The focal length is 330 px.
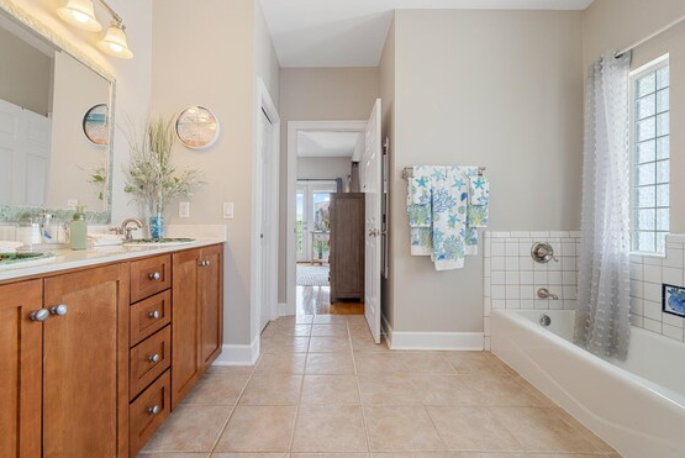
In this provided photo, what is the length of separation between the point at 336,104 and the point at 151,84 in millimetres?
1794

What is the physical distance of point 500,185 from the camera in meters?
2.56

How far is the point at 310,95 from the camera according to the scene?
348 centimetres

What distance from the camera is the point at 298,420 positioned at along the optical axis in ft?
5.42

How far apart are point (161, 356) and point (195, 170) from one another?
4.12 feet

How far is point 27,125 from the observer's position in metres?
1.31

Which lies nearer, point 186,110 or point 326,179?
point 186,110

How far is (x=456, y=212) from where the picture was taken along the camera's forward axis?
2426 millimetres

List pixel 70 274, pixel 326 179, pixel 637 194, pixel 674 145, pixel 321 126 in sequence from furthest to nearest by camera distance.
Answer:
pixel 326 179, pixel 321 126, pixel 637 194, pixel 674 145, pixel 70 274

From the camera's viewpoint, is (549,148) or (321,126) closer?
(549,148)

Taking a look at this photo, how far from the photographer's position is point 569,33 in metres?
2.57

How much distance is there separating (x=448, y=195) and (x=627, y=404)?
1436mm

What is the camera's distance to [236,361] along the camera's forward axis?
2.26 meters

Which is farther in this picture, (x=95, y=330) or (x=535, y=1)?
(x=535, y=1)

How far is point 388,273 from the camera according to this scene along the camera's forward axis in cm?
281

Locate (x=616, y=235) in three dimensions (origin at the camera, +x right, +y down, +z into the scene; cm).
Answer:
(172, 3, 215)

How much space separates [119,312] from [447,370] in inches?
75.5

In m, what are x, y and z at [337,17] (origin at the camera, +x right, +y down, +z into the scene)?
(-0.04, -1.73, 2.67)

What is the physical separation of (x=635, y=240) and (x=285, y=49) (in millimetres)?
3182

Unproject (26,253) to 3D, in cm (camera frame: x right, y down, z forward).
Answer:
(-96, 7, 99)

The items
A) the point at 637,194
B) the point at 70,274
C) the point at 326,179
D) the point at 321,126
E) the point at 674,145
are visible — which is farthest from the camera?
the point at 326,179

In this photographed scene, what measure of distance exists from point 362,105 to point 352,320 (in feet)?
7.31

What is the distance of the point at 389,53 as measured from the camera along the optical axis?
2800mm
